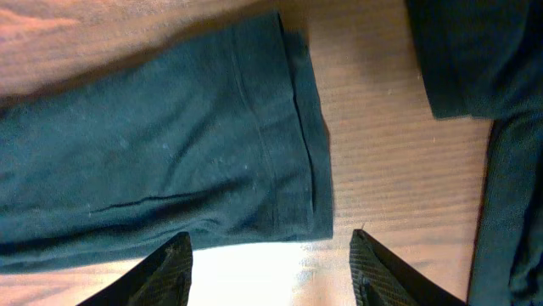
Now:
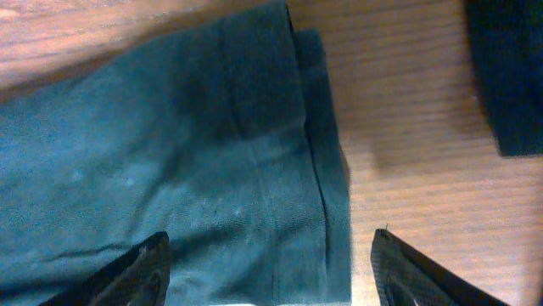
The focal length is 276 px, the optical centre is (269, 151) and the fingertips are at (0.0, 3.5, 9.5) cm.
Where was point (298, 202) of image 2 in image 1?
[290, 157]
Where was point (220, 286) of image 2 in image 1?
[234, 223]
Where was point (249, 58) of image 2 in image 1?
[253, 52]
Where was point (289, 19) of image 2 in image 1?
[281, 25]
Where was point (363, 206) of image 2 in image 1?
[341, 162]
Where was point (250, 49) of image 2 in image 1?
[254, 46]
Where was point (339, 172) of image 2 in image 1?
[321, 135]
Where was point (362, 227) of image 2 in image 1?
[340, 179]
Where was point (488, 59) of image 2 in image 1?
[423, 49]
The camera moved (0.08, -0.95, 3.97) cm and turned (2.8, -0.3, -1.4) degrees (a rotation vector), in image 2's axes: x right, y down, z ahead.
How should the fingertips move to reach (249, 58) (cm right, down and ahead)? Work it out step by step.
In image 1: (253, 52)
Lens distortion: small
Corrected for the turn = (253, 52) rotated by (-2.8, 0.3, 1.4) degrees = (257, 67)
Parallax in y = 67 - 58 = 9 px, too small to triangulate
Depth: about 9.9 cm
Right of the camera = (x - centre x) * depth / focal length = (249 - 269) * 9.9 / 276 = -0.7 cm
Down from the camera = (y - centre y) * depth / focal length = (58 - 151) * 9.9 / 276 = -3.3 cm
Offset = (right, down, depth) - fingertips = (-0.7, -3.3, 9.9) - (0.0, 3.5, 9.5) = (-0.7, -6.8, 0.4) cm
Would closing now pinch that exact spot? no
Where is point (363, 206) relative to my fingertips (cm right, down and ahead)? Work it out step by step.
In image 1: (341, 162)
Lens distortion: small
Corrected for the turn = (341, 162) rotated by (-2.8, 0.3, 1.4) degrees = (342, 177)
Parallax in y = 177 - 206 = -29 px
Pixels from centre = 177 - 151 = 26 px
Depth = (focal length * move down - pixels from centre * move ahead) / parallax = (276 * (-0.95) - 26 * 3.97) / (-29) = (-262.2 - 103.22) / (-29) = -365.42 / (-29) = 12.6 cm
Right of the camera = (x - centre x) * depth / focal length = (363 - 269) * 12.6 / 276 = 4.3 cm
Down from the camera = (y - centre y) * depth / focal length = (206 - 151) * 12.6 / 276 = 2.5 cm
Offset = (right, down, depth) - fingertips = (4.3, 2.5, 12.6) - (0.0, 3.5, 9.5) = (4.3, -1.0, 3.1) cm
Would closing now pinch that exact spot? no
